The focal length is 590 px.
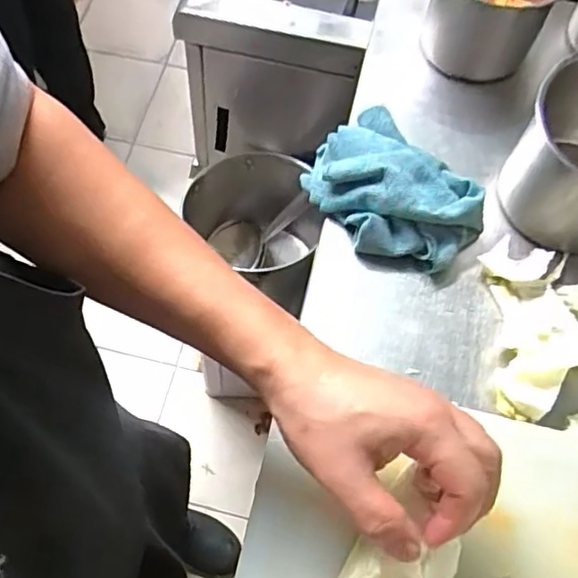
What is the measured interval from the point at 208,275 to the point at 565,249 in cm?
35.0

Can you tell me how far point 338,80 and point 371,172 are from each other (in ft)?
1.32

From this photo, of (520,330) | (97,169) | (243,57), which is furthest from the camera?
(243,57)

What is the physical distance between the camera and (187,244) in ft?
1.13

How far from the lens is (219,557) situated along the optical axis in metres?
1.12

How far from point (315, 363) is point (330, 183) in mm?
249

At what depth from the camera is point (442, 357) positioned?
49.0 centimetres

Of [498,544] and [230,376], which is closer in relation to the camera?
[498,544]

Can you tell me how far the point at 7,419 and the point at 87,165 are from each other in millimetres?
170

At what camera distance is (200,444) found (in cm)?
132.3

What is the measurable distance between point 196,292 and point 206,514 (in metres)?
1.01

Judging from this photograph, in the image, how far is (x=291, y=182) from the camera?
102.5cm

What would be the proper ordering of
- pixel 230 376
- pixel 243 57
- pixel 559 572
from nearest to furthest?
pixel 559 572
pixel 243 57
pixel 230 376

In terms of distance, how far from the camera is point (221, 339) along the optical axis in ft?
1.08

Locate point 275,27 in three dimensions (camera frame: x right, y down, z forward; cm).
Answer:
(-2.3, -34.1, 85.9)

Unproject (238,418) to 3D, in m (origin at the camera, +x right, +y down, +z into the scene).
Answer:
(-0.121, 0.303, 1.337)

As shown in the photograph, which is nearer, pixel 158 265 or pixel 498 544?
pixel 158 265

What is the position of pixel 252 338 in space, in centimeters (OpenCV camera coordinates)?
(-2.1, 2.8, 32.3)

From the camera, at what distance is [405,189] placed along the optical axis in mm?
511

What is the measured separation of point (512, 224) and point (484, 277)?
6.0 cm

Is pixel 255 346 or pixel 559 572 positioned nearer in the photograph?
pixel 255 346

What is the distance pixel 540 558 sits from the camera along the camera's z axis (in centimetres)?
38.8

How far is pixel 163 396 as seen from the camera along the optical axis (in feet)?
4.53
